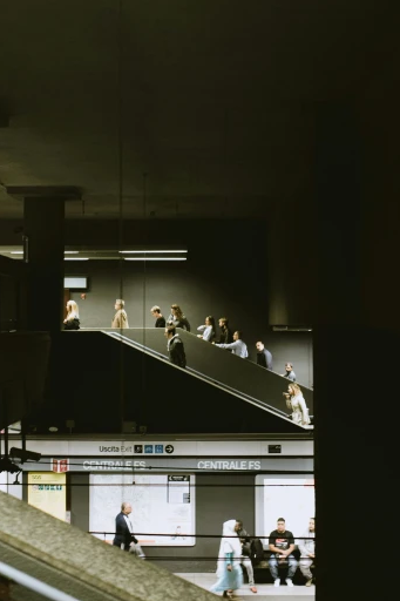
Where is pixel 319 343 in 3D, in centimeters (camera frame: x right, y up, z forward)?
(109, -39, 699)

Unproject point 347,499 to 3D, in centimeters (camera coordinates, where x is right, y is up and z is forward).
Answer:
(129, -173, 678)

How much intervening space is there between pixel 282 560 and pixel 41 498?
4.22 m

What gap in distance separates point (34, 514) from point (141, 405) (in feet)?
42.0

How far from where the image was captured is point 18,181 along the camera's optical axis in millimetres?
11782

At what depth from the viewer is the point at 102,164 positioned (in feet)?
34.0

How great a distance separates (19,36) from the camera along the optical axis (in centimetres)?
558

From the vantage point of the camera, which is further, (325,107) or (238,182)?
(238,182)

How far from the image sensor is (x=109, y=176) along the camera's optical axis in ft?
36.9

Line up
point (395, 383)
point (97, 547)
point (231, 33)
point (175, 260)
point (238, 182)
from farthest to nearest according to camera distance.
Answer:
1. point (175, 260)
2. point (238, 182)
3. point (395, 383)
4. point (231, 33)
5. point (97, 547)

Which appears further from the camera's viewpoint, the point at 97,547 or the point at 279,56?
the point at 279,56

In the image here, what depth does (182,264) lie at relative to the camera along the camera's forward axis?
710 inches

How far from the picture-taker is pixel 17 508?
161 cm

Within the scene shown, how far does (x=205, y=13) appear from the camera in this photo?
513cm

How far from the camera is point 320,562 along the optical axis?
675cm

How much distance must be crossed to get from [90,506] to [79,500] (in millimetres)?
231

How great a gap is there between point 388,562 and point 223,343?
33.7 feet

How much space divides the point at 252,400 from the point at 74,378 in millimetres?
3570

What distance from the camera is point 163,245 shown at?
53.8ft

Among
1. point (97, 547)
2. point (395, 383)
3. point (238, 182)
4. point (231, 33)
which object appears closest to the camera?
point (97, 547)

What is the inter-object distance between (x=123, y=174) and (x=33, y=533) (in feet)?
31.8

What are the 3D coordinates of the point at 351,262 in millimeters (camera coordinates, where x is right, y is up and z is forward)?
(1404, 357, 7049)

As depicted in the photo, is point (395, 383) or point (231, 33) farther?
point (395, 383)
